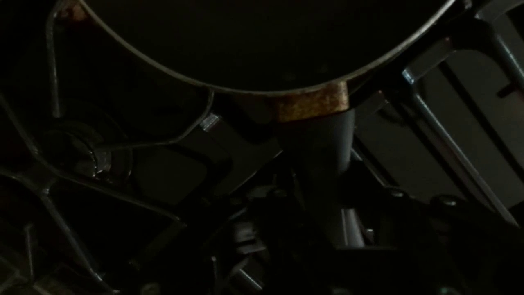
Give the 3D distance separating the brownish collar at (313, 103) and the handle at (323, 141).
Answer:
2.0 cm
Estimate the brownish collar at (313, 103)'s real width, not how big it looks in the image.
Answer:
1.2 cm
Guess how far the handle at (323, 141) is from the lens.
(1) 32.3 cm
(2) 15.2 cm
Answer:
2
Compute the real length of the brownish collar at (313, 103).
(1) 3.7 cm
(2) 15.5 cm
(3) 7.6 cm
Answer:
1
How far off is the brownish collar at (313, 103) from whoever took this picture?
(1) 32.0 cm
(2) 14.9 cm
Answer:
2
